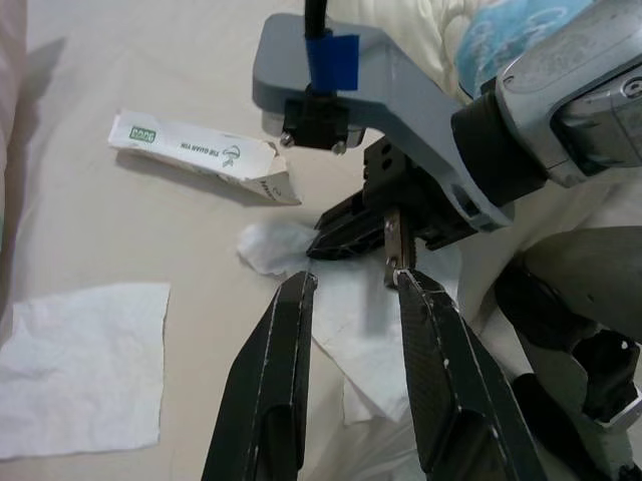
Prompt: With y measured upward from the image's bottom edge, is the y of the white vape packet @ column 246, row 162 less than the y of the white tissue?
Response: no

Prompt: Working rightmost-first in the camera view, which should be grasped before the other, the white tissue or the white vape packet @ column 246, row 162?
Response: the white vape packet

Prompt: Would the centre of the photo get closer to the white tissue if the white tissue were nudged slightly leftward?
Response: no

